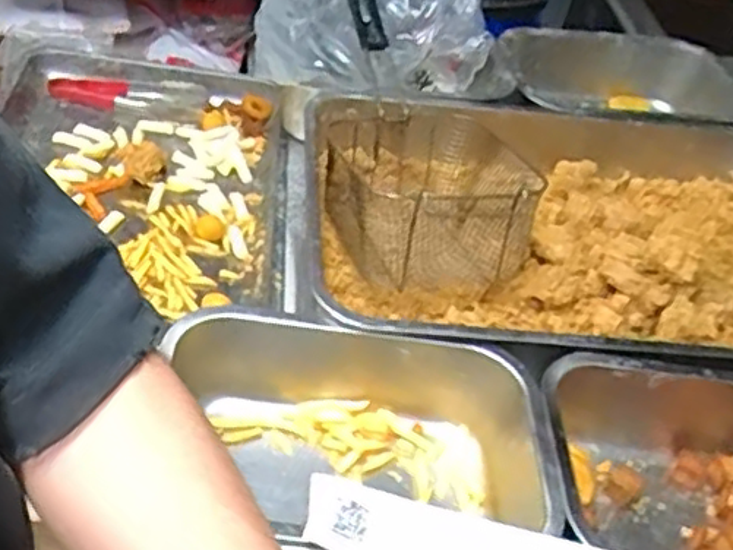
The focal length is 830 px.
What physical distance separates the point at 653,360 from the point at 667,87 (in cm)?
57.8

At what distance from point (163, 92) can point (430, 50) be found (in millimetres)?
430

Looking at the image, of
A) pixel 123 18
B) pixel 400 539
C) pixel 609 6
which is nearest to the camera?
pixel 400 539

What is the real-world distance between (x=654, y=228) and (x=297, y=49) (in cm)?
45.3

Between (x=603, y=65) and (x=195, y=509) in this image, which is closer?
(x=195, y=509)

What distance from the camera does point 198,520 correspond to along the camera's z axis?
1.017ft

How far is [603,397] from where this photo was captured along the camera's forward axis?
2.497 ft

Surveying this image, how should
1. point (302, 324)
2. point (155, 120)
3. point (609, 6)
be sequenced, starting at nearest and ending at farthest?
point (302, 324), point (155, 120), point (609, 6)

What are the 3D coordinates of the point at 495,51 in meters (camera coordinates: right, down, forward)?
(0.165, -0.291, 1.098)

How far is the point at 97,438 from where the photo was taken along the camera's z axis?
310 millimetres

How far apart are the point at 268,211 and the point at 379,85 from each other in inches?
8.23

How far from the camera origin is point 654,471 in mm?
795

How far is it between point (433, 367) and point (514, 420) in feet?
0.270

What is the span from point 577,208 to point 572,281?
0.356ft

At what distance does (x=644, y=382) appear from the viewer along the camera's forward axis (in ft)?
2.445

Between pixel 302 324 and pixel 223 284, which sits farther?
pixel 223 284

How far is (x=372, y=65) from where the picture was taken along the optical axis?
1019 millimetres

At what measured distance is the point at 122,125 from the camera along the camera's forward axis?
3.764 ft

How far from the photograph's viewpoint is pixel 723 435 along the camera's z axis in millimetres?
794

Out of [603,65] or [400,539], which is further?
[603,65]

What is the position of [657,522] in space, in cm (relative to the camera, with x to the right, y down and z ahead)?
(24.8, 21.4, 76.2)

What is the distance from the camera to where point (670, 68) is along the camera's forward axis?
1.175 metres

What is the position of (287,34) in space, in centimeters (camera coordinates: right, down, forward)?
(-9.7, -29.3, 99.3)
